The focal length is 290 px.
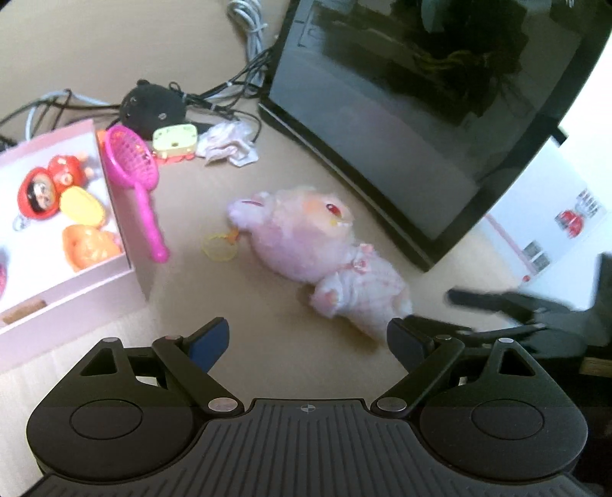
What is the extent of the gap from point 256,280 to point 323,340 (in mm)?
77

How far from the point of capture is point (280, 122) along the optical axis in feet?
1.285

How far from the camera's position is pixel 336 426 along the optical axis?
0.177ft

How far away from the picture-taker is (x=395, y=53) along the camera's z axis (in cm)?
24.3

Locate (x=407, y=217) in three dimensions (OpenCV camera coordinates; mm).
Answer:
(112, -40, 306)

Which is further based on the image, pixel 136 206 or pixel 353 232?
pixel 353 232

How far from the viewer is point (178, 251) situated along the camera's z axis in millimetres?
234

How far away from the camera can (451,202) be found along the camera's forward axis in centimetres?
26.1

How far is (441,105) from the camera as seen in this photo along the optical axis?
0.757 ft

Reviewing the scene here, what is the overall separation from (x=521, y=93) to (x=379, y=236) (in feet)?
0.741

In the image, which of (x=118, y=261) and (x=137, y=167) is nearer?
(x=118, y=261)

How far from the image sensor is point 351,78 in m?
0.292

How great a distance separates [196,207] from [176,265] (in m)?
0.073

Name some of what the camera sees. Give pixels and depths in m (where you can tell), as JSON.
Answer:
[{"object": "magenta toy scoop", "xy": [134, 172]}, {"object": "black plush", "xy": [153, 107], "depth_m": 0.267}, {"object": "pink plush doll", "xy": [314, 249], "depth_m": 0.214}, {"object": "pink box", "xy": [38, 261]}, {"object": "yellow ring", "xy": [219, 247]}, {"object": "crumpled cloth", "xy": [230, 143], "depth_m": 0.299}]

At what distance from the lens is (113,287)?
0.152m

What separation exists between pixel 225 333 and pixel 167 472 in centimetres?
8.9

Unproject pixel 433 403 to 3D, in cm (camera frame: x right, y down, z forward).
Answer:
(3.1, 3.7, 5.8)

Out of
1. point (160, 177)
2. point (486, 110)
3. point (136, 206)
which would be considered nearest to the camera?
point (486, 110)
